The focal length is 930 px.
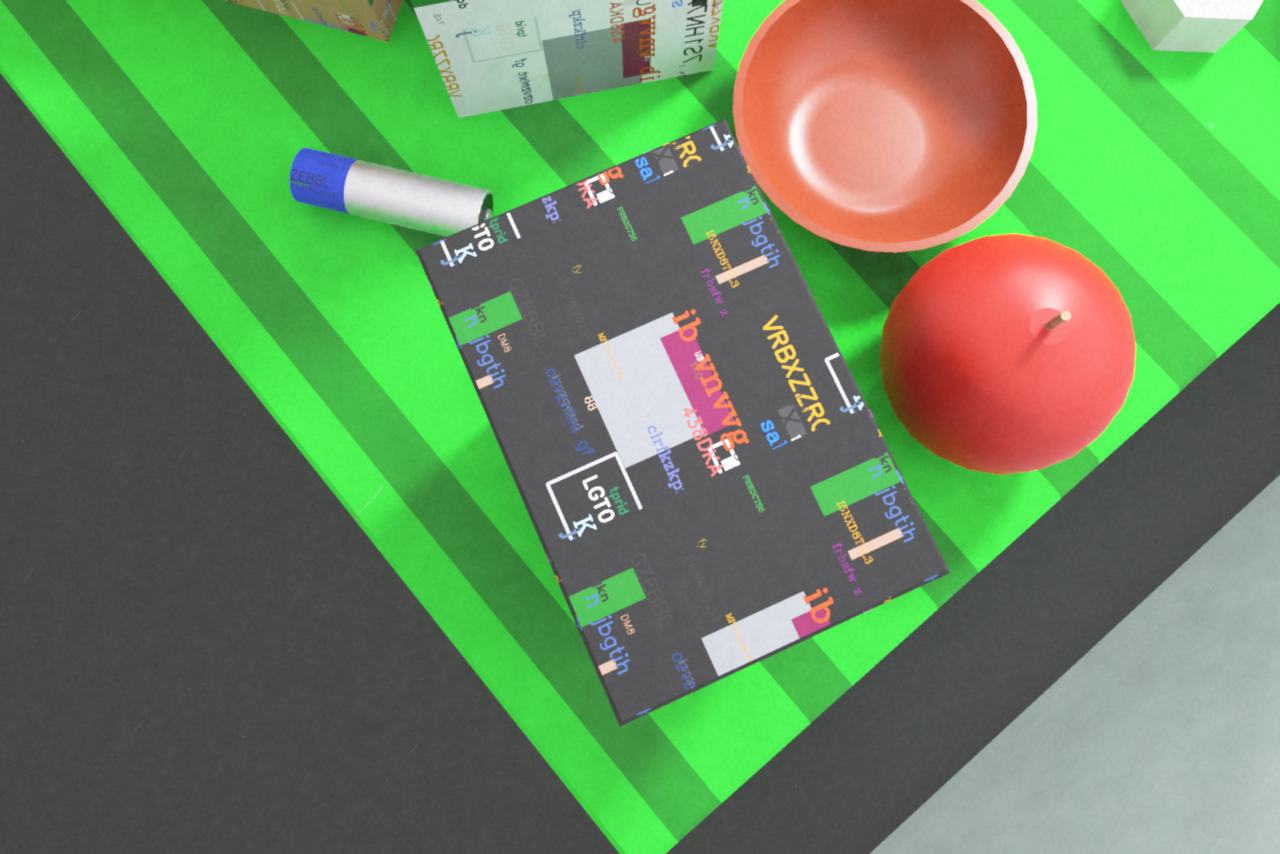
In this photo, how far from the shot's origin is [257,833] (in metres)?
0.88

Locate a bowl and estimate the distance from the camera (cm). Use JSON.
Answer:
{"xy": [885, 118], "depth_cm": 32.4}

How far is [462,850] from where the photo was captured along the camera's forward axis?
0.87m

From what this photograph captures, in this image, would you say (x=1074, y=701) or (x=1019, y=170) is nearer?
(x=1019, y=170)

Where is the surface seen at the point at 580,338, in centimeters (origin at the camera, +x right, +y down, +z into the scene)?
(-1.1, -1.6, 16.8)

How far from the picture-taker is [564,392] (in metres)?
0.17

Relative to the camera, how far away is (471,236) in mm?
171

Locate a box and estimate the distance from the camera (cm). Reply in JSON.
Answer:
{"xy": [678, 420], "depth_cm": 16.5}

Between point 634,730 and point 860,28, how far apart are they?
0.25 meters

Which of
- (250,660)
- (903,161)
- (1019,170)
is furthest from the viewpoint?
(250,660)

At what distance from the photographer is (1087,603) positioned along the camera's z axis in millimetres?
906

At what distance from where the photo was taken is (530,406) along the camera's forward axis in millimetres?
166

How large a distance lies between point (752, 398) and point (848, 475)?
0.071 ft

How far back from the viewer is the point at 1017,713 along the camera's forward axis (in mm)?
890

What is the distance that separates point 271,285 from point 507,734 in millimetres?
666

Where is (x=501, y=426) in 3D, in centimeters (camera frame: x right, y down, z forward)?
(-2.5, 0.0, 16.5)

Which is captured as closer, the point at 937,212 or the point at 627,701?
the point at 627,701

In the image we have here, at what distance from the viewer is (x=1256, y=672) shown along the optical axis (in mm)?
661
